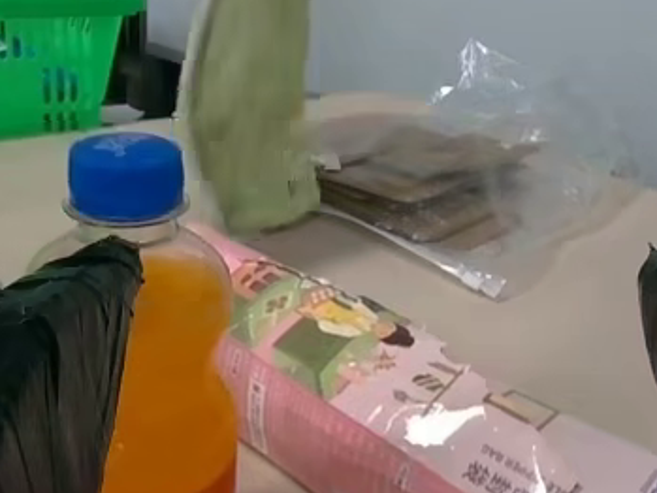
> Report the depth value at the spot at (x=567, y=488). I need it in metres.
0.233
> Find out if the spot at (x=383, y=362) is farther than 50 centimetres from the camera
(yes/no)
no
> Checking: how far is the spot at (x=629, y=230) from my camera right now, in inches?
21.3
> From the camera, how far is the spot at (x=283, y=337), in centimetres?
29.6
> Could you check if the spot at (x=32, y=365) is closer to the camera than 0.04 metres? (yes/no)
no
